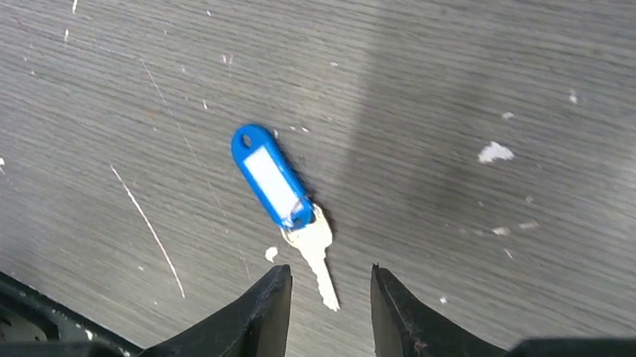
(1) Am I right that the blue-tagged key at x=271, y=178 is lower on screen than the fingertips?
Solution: no
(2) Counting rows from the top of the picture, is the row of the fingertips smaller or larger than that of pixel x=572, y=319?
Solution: smaller
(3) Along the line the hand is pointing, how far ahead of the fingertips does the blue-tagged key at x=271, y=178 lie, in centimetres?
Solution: around 4.3 cm
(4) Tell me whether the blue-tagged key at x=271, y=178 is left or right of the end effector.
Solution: left
